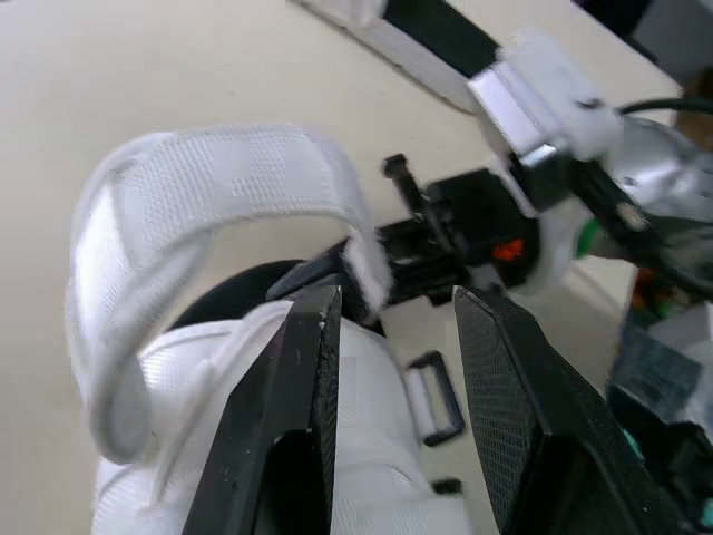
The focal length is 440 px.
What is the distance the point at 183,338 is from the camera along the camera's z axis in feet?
0.450

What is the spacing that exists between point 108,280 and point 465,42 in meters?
0.349

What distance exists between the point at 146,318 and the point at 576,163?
0.409 feet

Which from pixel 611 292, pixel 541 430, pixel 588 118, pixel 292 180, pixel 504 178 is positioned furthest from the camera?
pixel 611 292

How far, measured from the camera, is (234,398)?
0.066m

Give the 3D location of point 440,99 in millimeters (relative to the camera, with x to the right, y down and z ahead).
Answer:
(64, -129, 336)

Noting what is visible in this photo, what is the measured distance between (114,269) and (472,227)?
0.449ft

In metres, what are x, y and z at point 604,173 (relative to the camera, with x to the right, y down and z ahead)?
(0.074, -0.028, 0.131)

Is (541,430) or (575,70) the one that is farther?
(575,70)

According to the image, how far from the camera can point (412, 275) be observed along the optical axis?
0.584 feet

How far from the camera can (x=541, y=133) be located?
0.130 meters

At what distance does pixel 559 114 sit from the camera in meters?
0.126

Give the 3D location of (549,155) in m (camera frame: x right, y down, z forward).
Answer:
(0.058, -0.034, 0.131)

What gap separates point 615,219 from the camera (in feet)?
0.416

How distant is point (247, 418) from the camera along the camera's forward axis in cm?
6.2

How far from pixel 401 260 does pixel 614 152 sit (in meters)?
0.082

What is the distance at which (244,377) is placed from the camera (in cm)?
6.9

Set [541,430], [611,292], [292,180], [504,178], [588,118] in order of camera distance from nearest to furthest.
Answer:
1. [541,430]
2. [292,180]
3. [588,118]
4. [504,178]
5. [611,292]

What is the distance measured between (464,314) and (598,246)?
13.2cm

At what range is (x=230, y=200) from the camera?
0.076 meters

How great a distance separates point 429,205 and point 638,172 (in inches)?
4.09

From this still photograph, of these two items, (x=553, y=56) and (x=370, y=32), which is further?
(x=370, y=32)
